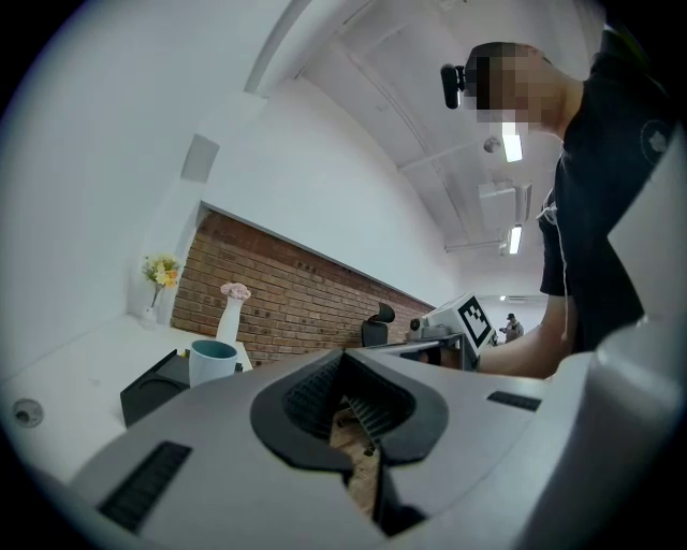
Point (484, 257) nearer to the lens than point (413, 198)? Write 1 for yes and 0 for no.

0

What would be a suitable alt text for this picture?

A fisheye view past a gripper's dark jaws shows a white room with a person standing at the right.

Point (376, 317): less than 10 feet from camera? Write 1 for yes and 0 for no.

1

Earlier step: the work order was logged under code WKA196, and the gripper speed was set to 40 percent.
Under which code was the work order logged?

The work order was logged under code WKA196.

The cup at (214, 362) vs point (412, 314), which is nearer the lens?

Between point (412, 314) and the cup at (214, 362), the nearer to the camera turns out to be the cup at (214, 362).

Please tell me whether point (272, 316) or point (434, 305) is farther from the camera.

Ranking point (272, 316) and point (434, 305) by depth, the farther comes out as point (434, 305).

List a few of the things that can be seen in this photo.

Mug, flowers, brick wall, ceiling lights, person, gripper jaws

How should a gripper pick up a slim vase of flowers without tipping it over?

Grip it gently and keep it upright

